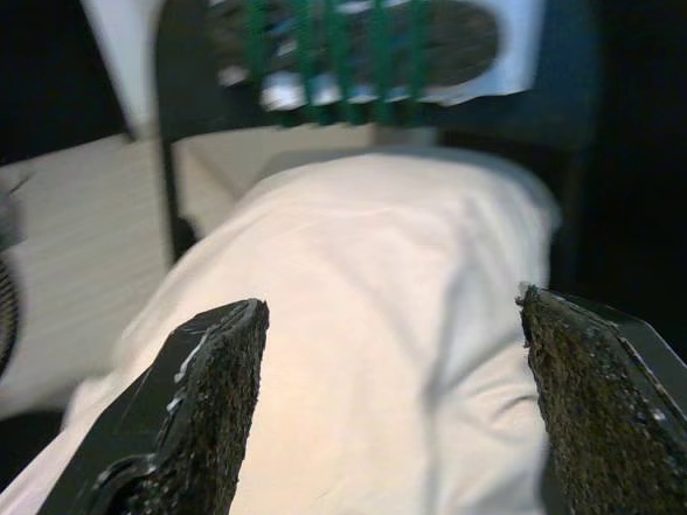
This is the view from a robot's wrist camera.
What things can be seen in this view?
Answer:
Two dark gripper fingers, pale cloth, green strands, a dark frame, a light floor
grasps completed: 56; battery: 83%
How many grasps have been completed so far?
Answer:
56 grasps
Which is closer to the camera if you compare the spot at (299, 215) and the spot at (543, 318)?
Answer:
spot at (543, 318)
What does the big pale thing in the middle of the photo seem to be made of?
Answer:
It seems to be made of soft, wrinkled fabric.
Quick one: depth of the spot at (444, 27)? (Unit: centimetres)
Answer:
38.1
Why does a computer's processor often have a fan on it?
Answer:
The fan moves heat away so the processor doesn't get too hot.
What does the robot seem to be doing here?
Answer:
The open gripper seems to be reaching toward a pale cloth item, though the exact task isn't clear.
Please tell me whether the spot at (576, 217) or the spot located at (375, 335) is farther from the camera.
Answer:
spot at (576, 217)
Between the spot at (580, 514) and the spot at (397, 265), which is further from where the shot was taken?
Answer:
spot at (397, 265)
